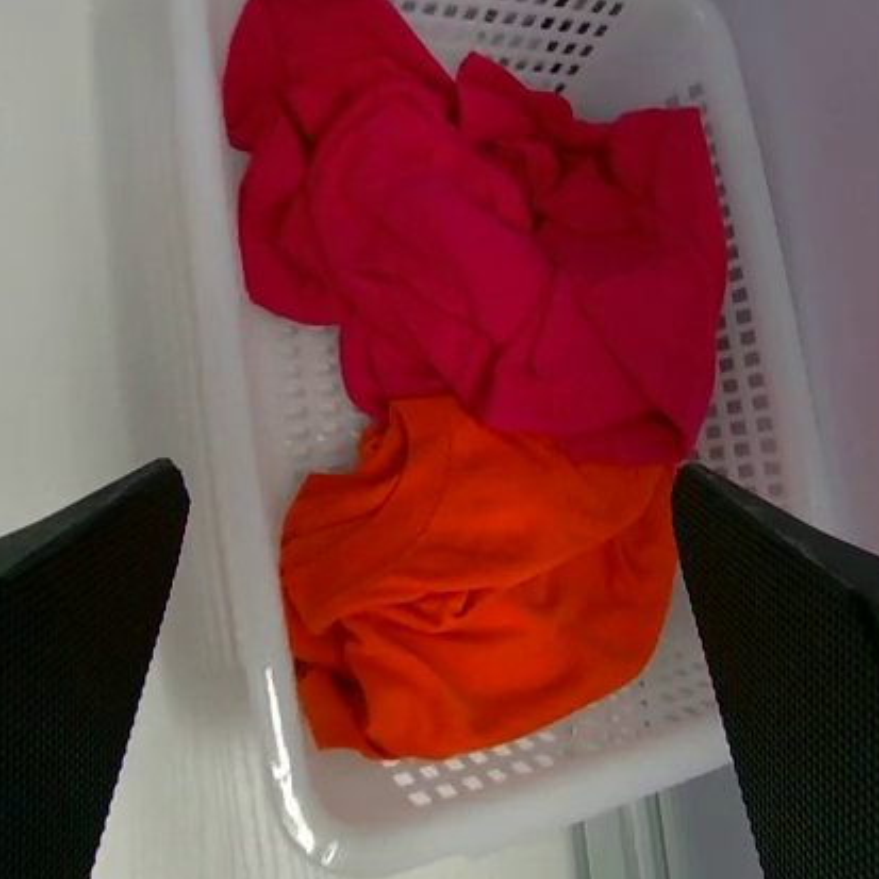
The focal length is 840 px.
[INFO] the crimson cloth @ (511,256) horizontal side vs hand: Right
[INFO] the white plastic lattice basket @ (592,26) horizontal offset from tool tip: Right by 7.6 centimeters
[INFO] gap fingertips the orange t-shirt @ (479,579): 19.8 centimeters
